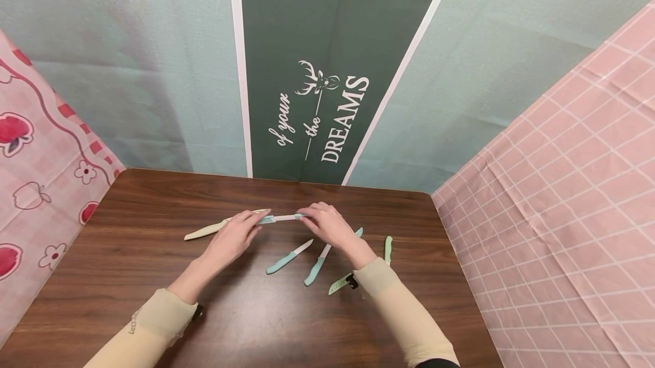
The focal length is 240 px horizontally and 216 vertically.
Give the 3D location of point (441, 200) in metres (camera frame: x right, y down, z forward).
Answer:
(0.419, 0.062, 0.831)

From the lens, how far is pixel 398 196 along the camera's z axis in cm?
82.8

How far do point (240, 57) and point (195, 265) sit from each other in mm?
425

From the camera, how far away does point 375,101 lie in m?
0.538

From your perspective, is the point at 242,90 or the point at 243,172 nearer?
the point at 242,90

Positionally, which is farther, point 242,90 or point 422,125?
point 422,125

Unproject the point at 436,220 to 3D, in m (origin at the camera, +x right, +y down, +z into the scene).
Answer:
(0.386, 0.135, 0.799)

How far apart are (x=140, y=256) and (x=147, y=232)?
0.221 feet

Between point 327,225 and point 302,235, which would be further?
point 302,235

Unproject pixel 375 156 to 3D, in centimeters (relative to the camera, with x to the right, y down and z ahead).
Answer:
(15.8, -9.1, 70.1)

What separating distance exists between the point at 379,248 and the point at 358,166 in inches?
10.84

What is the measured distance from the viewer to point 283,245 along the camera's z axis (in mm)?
629

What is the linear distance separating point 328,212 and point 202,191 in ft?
1.323

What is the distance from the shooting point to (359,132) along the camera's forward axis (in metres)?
0.618

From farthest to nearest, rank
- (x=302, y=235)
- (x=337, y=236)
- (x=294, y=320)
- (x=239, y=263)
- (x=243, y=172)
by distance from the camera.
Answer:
1. (x=243, y=172)
2. (x=302, y=235)
3. (x=239, y=263)
4. (x=294, y=320)
5. (x=337, y=236)

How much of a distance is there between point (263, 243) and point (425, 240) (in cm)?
48.7

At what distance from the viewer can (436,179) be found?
2.616 feet

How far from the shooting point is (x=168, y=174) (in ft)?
2.303

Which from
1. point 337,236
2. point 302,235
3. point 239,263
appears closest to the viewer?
point 337,236

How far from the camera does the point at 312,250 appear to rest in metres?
0.627

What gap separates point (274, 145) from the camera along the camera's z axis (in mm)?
635

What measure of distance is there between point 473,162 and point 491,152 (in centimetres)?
6.0

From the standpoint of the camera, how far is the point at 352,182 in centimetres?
79.8
